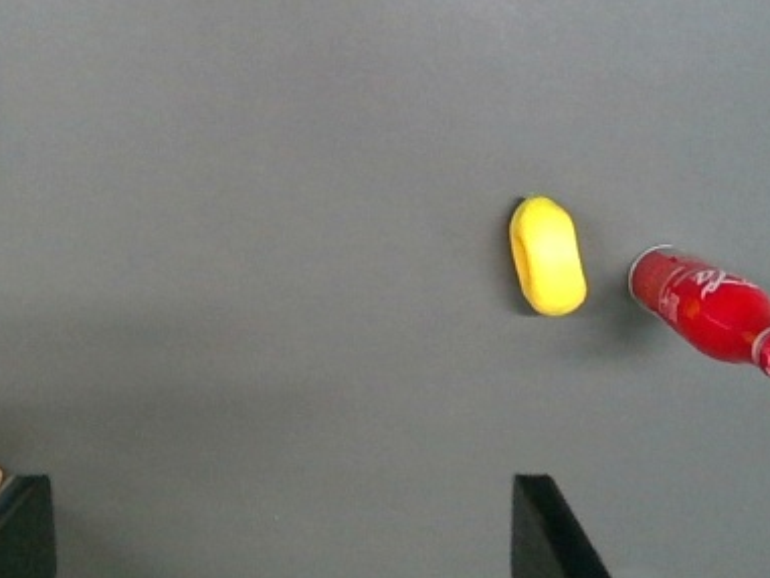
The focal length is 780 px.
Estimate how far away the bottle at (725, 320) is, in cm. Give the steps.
Actual size ≈ 5.2 cm
Endpoints: (709, 353), (746, 279)
Size in the image = √((746 - 709)² + (353 - 279)²) = 83 px
Depth = focal length × actual size / size in the image = 780 × 5.2 / 83 = 48.9 cm
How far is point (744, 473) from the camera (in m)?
0.599
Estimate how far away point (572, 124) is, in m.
0.562
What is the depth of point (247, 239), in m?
0.579
